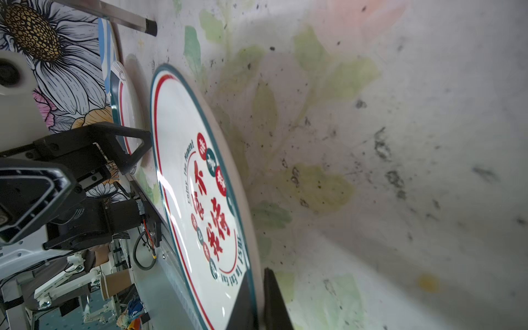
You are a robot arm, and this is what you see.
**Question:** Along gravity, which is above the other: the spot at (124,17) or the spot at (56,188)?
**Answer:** The spot at (56,188) is higher.

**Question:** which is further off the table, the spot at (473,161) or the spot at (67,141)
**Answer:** It's the spot at (67,141).

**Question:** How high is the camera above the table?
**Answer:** The camera is at 4.0 inches.

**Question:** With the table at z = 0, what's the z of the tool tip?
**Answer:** The tips are 1.8 inches up.

